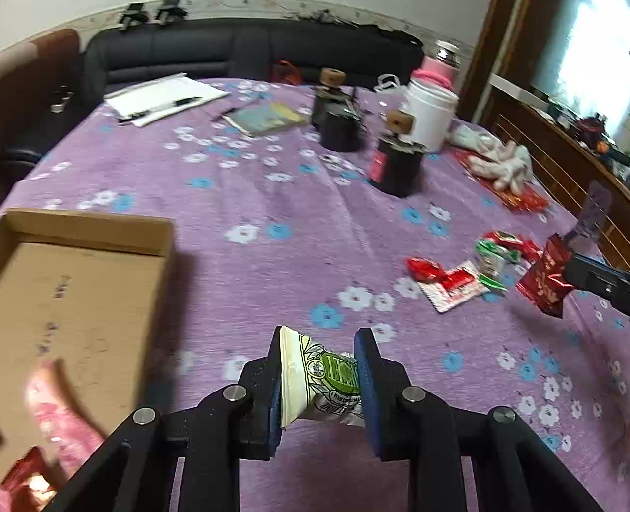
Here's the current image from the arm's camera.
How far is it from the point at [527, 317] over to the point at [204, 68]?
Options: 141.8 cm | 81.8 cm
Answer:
141.8 cm
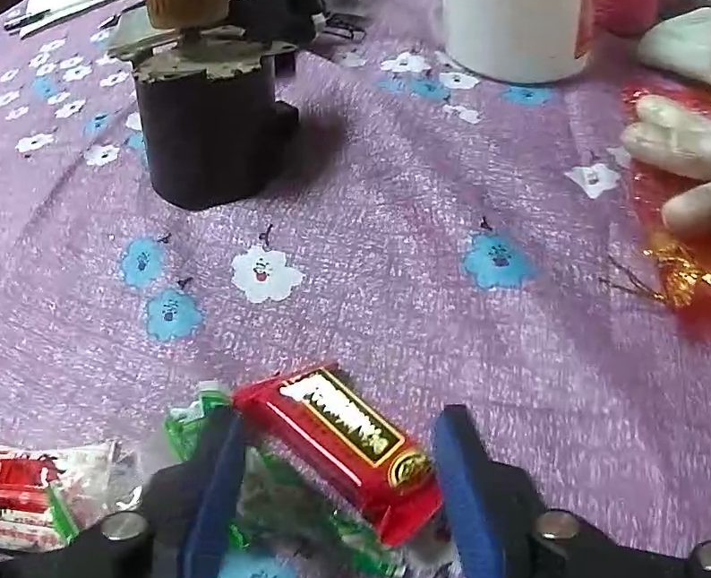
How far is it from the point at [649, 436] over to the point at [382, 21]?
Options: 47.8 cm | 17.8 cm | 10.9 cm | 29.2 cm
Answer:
29.2 cm
